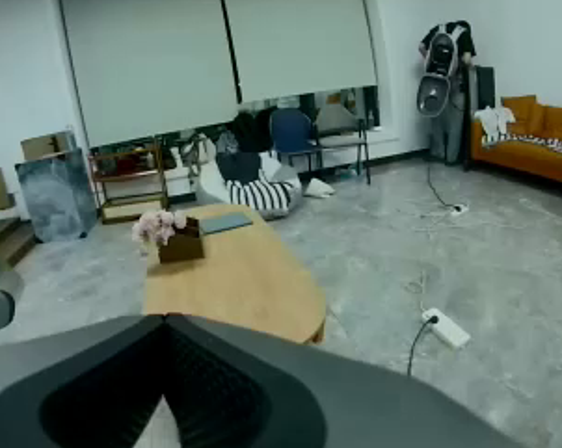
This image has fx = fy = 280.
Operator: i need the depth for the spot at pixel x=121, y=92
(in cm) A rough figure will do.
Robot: 227 cm
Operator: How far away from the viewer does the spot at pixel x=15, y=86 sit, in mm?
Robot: 1678 mm
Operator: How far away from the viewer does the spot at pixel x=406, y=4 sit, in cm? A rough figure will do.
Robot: 270 cm
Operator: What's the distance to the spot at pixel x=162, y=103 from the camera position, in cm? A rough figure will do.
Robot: 247 cm
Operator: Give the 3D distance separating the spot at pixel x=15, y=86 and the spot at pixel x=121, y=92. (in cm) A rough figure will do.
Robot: 113 cm
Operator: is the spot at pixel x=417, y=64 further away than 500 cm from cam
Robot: no
